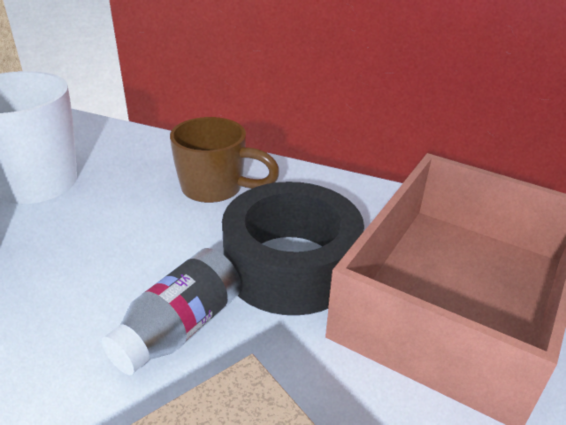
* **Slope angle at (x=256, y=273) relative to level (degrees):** 90 degrees
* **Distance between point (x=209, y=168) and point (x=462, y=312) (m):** 0.25 metres
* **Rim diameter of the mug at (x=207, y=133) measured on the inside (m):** 0.06 metres
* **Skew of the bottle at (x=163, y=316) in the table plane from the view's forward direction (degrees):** 35 degrees
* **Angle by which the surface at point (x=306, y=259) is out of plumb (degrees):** 90 degrees
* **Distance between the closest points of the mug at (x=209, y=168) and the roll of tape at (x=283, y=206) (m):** 0.03 metres
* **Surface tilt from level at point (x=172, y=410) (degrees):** 0 degrees
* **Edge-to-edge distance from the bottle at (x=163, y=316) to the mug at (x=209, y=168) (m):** 0.11 metres
